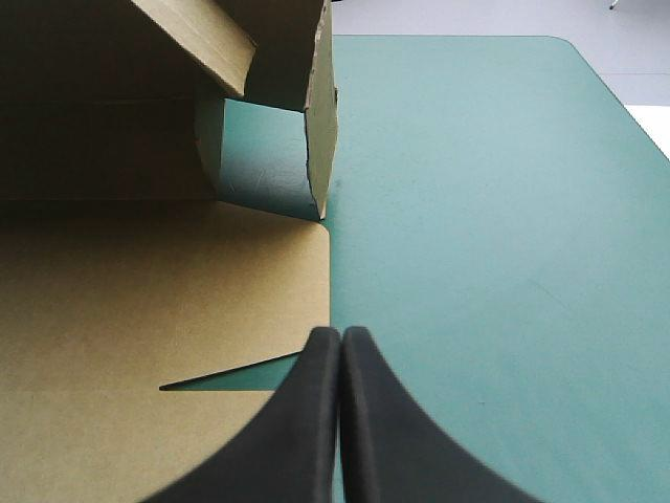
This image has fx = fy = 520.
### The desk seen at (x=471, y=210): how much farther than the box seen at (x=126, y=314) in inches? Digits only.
3.7

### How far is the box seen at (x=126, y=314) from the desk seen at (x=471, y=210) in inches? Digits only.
10.9

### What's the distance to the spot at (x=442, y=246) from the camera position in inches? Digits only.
15.6

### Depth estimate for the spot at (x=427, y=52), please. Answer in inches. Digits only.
26.7

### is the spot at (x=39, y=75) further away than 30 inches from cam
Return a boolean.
False

